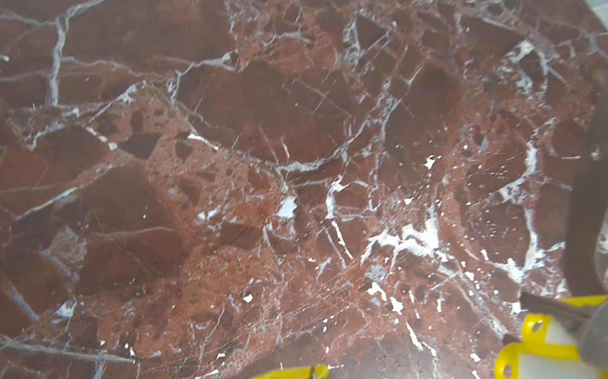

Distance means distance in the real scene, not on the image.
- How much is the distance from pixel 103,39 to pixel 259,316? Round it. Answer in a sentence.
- Pixel 259,316 lies at a distance from pixel 103,39 of about 27 centimeters.
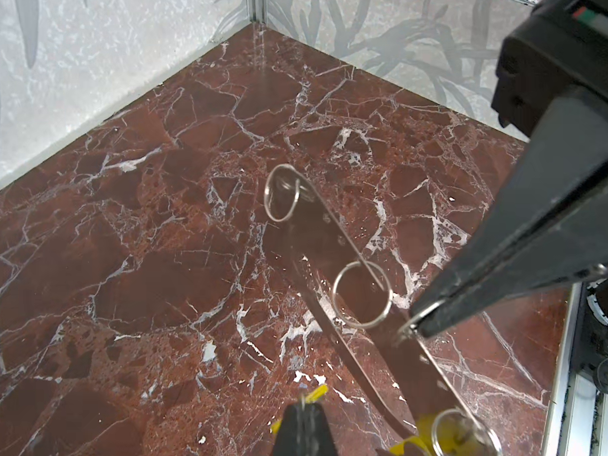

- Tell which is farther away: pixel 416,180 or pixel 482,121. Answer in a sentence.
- Comparing pixel 416,180 with pixel 482,121, the object at greater depth is pixel 482,121.
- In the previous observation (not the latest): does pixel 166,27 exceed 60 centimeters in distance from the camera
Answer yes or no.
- no
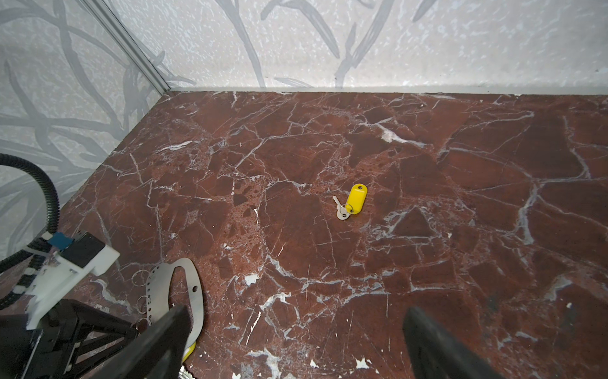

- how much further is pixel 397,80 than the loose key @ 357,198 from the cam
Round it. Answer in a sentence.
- The depth of pixel 397,80 minus the depth of the loose key @ 357,198 comes out to 12 centimeters.
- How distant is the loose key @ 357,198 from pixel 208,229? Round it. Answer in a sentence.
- The real-world distance between pixel 208,229 and the loose key @ 357,198 is approximately 24 centimeters.
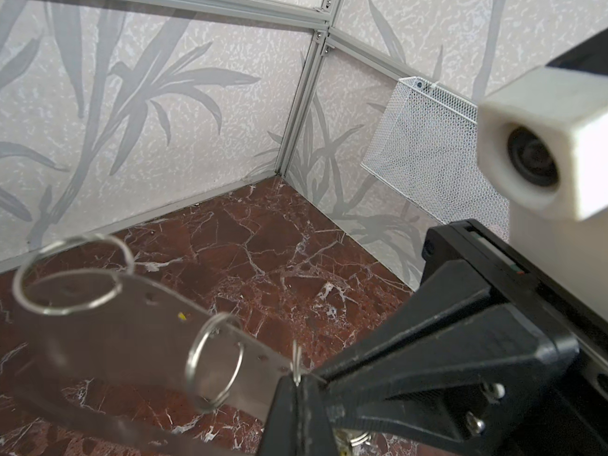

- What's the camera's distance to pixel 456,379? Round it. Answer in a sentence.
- In camera coordinates, pixel 456,379 has a depth of 11 centimeters.
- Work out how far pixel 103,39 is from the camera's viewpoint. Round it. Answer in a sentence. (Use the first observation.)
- Measured from the camera, pixel 103,39 is 32 centimeters away.
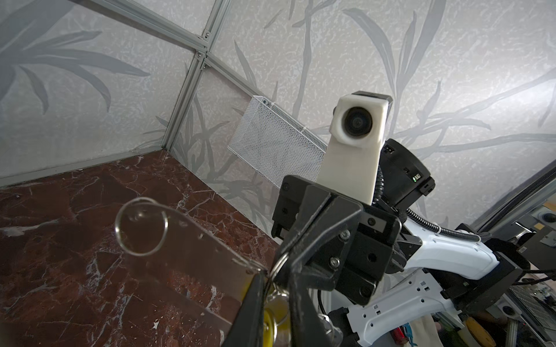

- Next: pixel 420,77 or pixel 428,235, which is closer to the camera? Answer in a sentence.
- Between pixel 420,77 and pixel 428,235, the one that comes first in depth is pixel 428,235.
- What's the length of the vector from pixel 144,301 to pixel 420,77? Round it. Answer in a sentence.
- The 3D distance between pixel 144,301 and pixel 420,77 comes to 84 centimeters.
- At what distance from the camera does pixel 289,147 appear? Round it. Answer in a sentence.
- Looking through the camera, pixel 289,147 is about 66 centimeters away.
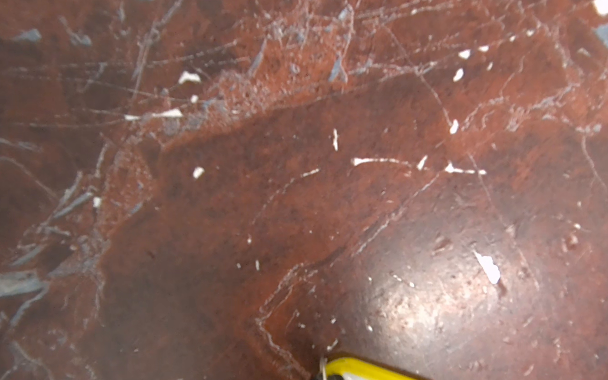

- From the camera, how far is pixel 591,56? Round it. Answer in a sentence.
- Seen from the camera, pixel 591,56 lies at a depth of 10 centimeters.
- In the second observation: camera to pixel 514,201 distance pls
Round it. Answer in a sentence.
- Measured from the camera, pixel 514,201 is 10 centimeters away.
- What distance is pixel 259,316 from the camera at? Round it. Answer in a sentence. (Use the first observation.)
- The distance between the camera and pixel 259,316 comes out to 26 centimeters.
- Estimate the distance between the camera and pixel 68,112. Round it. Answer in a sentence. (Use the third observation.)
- Judging by eye, pixel 68,112 is 53 centimeters from the camera.
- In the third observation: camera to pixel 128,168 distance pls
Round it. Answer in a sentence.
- The camera sees pixel 128,168 at a depth of 51 centimeters.
